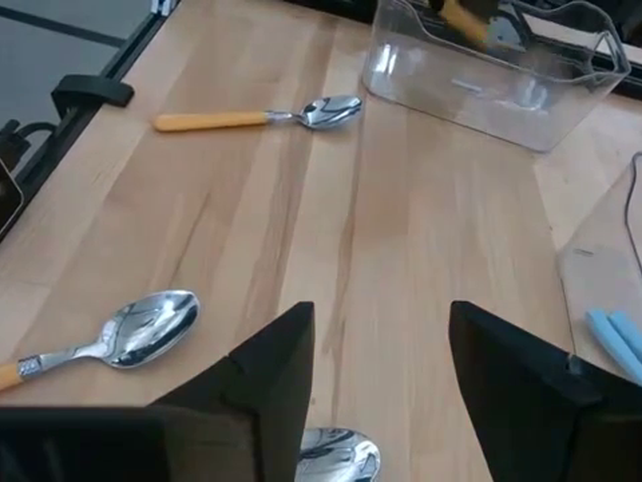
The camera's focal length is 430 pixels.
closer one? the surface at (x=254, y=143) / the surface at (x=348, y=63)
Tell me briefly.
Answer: The surface at (x=254, y=143).
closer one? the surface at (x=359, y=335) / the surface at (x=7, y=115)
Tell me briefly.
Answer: The surface at (x=359, y=335).
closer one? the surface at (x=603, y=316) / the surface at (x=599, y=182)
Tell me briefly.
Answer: The surface at (x=603, y=316).
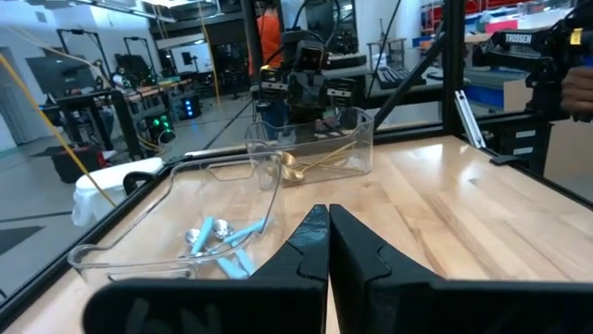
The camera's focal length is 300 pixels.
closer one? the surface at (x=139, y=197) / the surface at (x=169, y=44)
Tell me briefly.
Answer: The surface at (x=139, y=197).
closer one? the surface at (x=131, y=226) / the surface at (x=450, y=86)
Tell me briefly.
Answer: The surface at (x=131, y=226).
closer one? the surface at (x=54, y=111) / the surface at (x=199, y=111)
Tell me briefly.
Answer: The surface at (x=54, y=111).
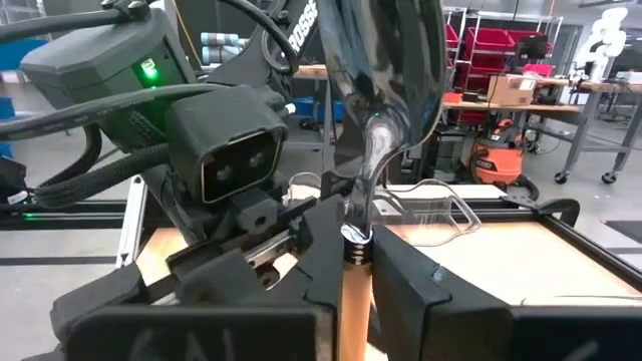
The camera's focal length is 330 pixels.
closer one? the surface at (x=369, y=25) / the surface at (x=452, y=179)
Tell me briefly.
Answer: The surface at (x=369, y=25).
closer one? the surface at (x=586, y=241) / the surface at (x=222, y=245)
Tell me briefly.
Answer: The surface at (x=222, y=245).
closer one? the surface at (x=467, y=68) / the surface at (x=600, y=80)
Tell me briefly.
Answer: The surface at (x=600, y=80).
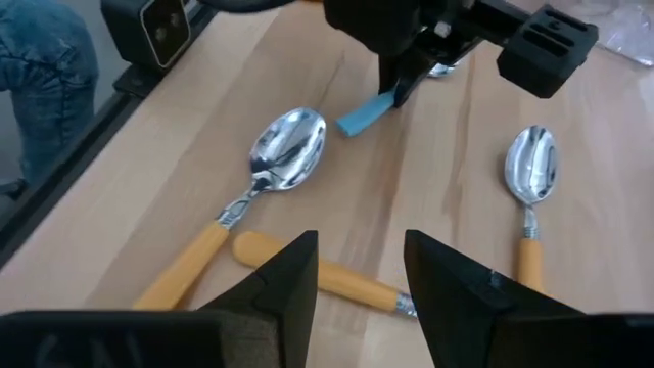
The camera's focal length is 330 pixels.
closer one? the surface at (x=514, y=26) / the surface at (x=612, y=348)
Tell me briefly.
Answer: The surface at (x=612, y=348).
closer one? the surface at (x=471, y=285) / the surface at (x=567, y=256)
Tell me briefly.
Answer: The surface at (x=471, y=285).
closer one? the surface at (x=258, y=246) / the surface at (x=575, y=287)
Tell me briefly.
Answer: The surface at (x=258, y=246).
